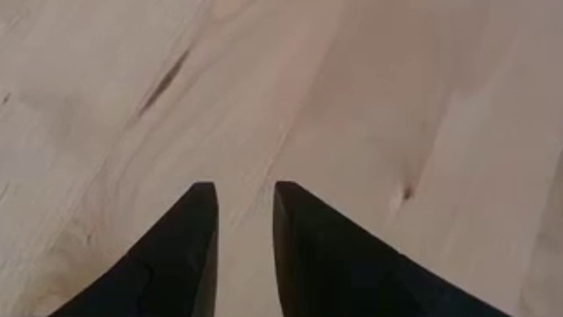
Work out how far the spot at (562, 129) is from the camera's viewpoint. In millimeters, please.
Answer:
229 mm
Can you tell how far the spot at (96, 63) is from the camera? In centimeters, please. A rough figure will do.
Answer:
17 cm
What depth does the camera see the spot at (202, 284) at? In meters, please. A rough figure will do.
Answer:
0.07 m
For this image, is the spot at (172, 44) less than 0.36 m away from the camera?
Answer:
yes
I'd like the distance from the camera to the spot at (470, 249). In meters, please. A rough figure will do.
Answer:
0.20 m
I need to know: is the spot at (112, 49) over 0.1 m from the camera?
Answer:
yes
